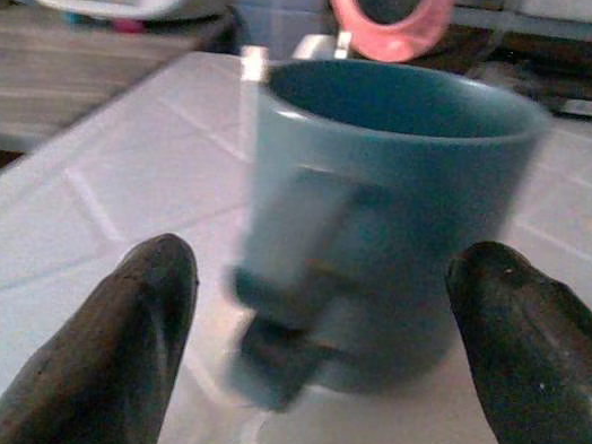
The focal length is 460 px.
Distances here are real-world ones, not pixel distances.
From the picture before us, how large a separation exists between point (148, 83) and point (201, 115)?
9.4cm

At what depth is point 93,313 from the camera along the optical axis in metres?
0.067

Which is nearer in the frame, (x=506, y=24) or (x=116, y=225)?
(x=116, y=225)

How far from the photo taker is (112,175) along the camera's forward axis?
0.267 m

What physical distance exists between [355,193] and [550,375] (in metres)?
0.052

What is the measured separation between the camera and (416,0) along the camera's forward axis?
490 millimetres

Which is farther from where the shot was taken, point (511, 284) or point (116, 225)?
point (116, 225)

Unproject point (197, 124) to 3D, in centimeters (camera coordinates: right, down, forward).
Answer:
(-7.6, -7.5, 35.4)

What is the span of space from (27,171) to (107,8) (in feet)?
1.333

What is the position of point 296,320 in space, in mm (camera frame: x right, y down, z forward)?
(0, 19, 86)

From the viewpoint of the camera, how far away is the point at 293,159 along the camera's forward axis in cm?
10.6

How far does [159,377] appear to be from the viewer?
7.7 cm

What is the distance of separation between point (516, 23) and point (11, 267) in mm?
564

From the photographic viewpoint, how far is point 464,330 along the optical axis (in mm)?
92

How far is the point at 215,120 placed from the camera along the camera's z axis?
365 millimetres

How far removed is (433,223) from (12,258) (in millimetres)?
175

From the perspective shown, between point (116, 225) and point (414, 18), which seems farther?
point (414, 18)

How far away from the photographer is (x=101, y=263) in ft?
0.643

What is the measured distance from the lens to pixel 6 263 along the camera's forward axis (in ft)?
0.615

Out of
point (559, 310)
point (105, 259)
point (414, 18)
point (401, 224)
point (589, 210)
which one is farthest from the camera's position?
point (414, 18)

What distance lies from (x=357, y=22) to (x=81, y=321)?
514mm

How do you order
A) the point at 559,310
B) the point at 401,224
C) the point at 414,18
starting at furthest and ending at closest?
the point at 414,18, the point at 401,224, the point at 559,310

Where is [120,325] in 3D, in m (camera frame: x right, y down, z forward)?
(-0.026, 0.015, 0.066)
